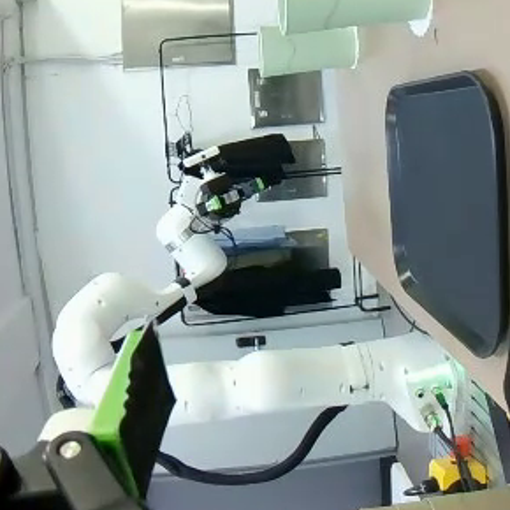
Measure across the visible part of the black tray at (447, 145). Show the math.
Physical size ≈ 26.6 cm
Edge pixels: (443, 75), (458, 339)
Size in the image = sqrt((458 - 443)^2 + (339 - 75)^2) = 264 px
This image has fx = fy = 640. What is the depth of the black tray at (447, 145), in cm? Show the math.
Distance from the camera = focal length * physical size / size in the image = 640 * 26.6 / 264 = 64.5 cm
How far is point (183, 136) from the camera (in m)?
4.273
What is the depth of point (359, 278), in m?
4.498
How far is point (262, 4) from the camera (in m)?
4.391
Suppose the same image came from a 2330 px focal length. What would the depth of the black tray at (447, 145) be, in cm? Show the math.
Distance from the camera = focal length * physical size / size in the image = 2330 * 26.6 / 264 = 234.8 cm
